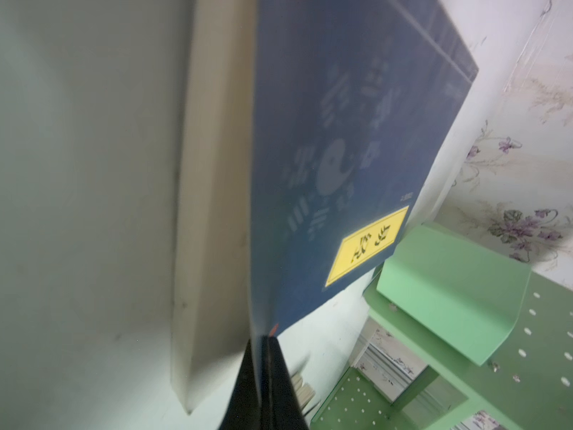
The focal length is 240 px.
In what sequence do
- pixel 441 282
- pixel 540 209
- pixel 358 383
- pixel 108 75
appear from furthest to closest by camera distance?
pixel 358 383 → pixel 540 209 → pixel 441 282 → pixel 108 75

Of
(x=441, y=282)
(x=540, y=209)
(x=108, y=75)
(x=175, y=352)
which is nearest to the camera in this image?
(x=108, y=75)

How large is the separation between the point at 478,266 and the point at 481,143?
0.26 meters

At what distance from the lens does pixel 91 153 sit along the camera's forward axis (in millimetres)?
38

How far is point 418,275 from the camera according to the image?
9.41 inches

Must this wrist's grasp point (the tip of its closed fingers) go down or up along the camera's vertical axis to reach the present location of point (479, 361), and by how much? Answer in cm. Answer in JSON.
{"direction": "down", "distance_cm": 6.8}

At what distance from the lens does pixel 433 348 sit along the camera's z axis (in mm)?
249

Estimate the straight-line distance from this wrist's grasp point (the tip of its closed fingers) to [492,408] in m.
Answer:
0.24

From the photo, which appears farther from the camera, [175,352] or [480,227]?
[480,227]

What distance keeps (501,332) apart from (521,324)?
11.3 cm

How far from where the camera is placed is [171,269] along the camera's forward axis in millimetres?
64

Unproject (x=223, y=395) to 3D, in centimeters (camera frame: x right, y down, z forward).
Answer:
(-3.3, 8.8, 12.5)

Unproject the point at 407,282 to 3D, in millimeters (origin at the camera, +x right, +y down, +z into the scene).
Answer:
(116, 61, 248)

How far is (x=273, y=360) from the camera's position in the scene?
7.8cm

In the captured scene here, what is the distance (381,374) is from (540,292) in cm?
75.0

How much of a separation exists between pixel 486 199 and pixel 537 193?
5.9cm

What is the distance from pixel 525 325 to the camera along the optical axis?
276 mm

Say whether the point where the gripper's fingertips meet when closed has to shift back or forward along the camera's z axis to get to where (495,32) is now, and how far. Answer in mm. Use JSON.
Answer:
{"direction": "forward", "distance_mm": 91}

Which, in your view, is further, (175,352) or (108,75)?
(175,352)

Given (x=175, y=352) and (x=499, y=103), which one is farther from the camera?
(x=499, y=103)

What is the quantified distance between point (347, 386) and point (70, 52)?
792mm

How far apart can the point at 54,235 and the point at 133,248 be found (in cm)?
1.5

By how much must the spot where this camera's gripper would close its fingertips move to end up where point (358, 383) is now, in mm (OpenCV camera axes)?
(195, 370, 571)

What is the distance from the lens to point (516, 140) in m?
0.39

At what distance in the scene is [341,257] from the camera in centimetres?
14.2

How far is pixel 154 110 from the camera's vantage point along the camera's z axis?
0.04 meters

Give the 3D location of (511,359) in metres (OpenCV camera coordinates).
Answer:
(0.208, 0.126, 0.248)
